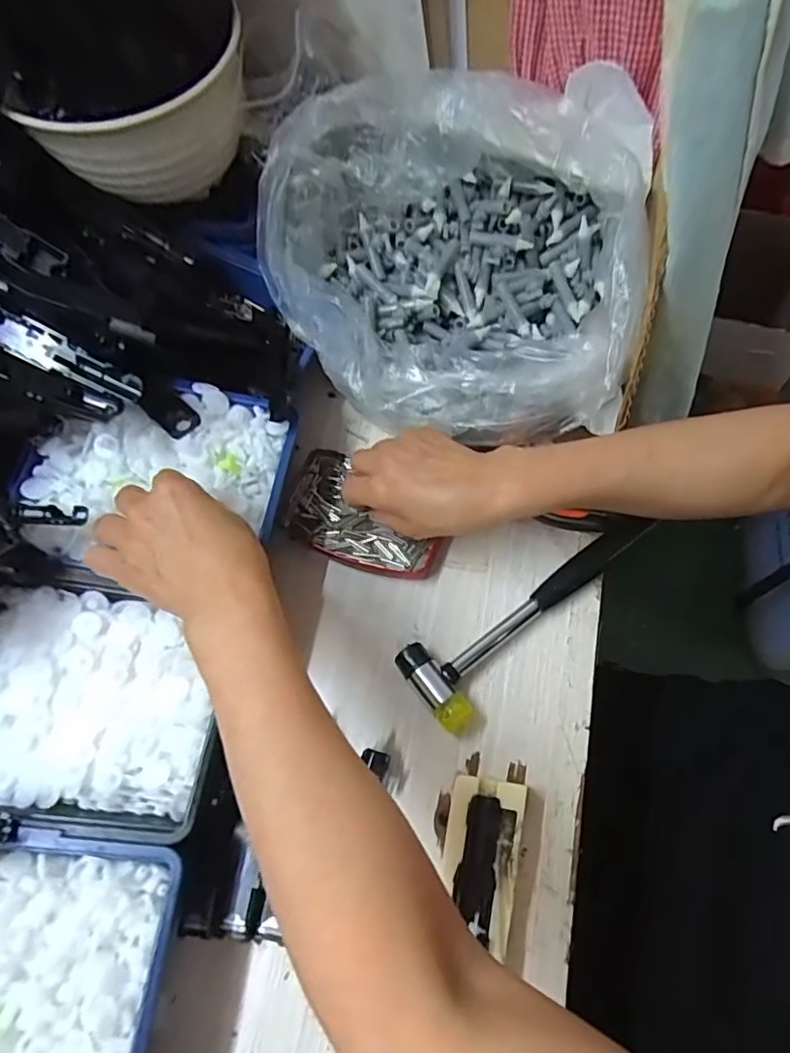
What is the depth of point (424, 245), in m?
0.336
